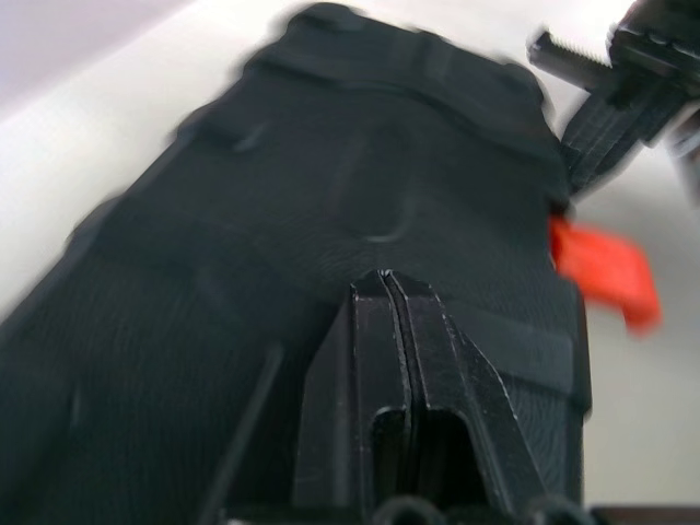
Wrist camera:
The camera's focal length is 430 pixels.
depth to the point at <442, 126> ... 5.8 inches
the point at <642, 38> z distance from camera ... 6.1 inches
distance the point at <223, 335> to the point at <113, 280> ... 1.1 inches
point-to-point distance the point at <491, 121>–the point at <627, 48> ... 2.2 inches
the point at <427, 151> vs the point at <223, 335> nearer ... the point at <223, 335>
